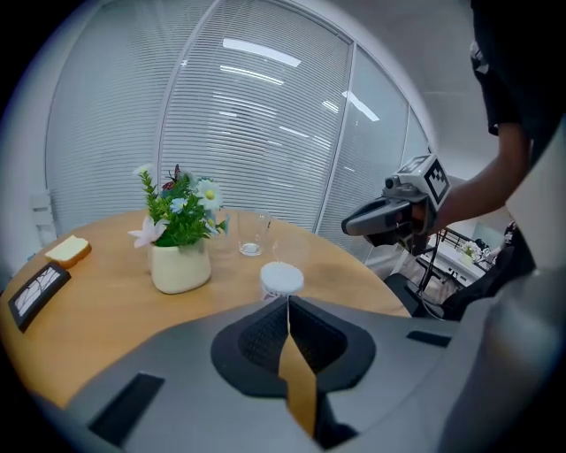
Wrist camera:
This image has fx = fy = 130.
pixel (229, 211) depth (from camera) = 604 millimeters
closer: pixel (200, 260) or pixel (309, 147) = pixel (200, 260)
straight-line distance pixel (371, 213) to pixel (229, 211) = 585 millimeters
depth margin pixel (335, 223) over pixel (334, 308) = 1038 millimeters
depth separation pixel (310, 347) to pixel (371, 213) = 103 millimeters
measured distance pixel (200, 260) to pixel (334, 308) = 196 millimeters
